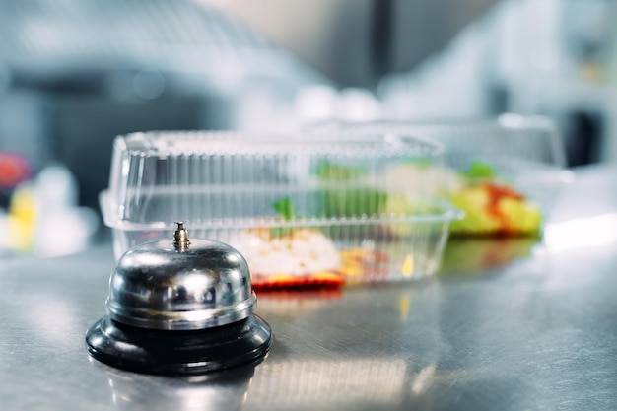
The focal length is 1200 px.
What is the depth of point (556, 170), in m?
0.834
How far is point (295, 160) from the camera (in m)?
0.676
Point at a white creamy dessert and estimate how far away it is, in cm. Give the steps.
Position in the image: (287, 251)
Edge pixels: (230, 243), (340, 257)
Apparent span = √((340 - 230)² + (257 - 243)²) = 111 px
Real span ≈ 6.0 cm
Depth = focal length × real span / apparent span = 1200 × 6.0 / 111 = 64.9 cm
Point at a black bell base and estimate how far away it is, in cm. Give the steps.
Position in the image: (178, 347)
Edge pixels: (88, 347), (271, 343)
Apparent span = √((271 - 88)² + (347 - 343)²) = 183 px
Real span ≈ 7.8 cm
Depth = focal length × real span / apparent span = 1200 × 7.8 / 183 = 51.1 cm
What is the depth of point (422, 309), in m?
0.611
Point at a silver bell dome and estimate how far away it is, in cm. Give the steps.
Position in the image: (181, 285)
Edge pixels: (110, 287), (250, 283)
Apparent span = √((250 - 110)² + (287 - 283)²) = 140 px
Real span ≈ 6.0 cm
Depth = focal length × real span / apparent span = 1200 × 6.0 / 140 = 51.4 cm
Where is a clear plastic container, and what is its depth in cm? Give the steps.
Position in the image: (287, 200)
Edge pixels: (109, 182), (455, 218)
Apparent span = √((455 - 109)² + (218 - 182)²) = 348 px
Real span ≈ 19.5 cm
Depth = focal length × real span / apparent span = 1200 × 19.5 / 348 = 67.2 cm
